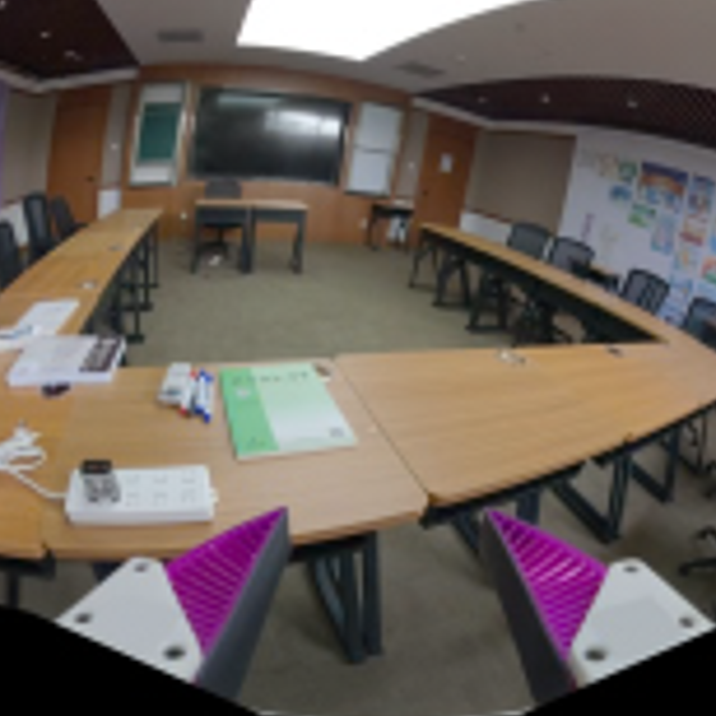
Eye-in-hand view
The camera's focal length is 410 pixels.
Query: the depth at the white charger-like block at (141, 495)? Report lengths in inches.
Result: About 18.5 in
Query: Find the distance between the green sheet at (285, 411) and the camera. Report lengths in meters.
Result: About 0.744 m
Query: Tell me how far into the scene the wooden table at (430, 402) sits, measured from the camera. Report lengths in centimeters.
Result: About 86.1 cm
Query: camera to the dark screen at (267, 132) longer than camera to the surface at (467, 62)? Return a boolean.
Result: True
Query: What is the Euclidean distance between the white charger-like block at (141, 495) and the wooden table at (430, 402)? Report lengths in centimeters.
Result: About 60.1 cm
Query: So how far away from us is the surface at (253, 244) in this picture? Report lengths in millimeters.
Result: About 4156 mm
